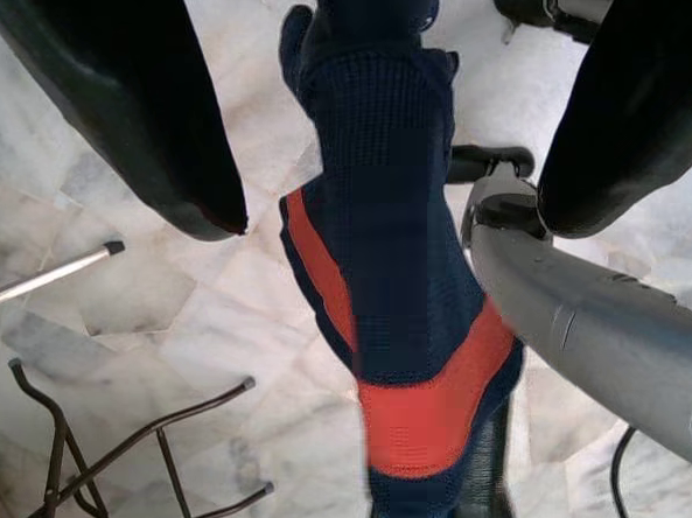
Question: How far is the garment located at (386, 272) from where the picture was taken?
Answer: 7.4 centimetres

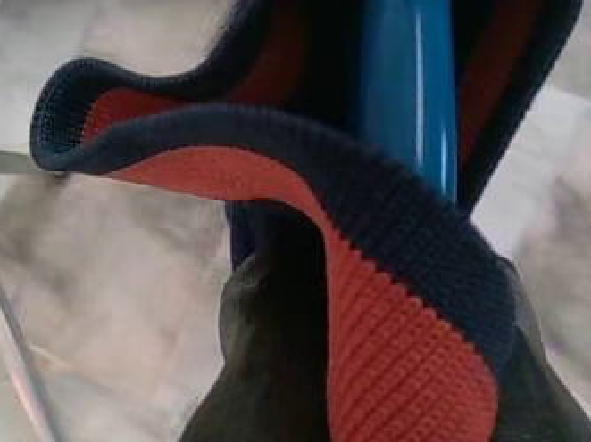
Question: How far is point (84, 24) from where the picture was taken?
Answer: 112.6 centimetres

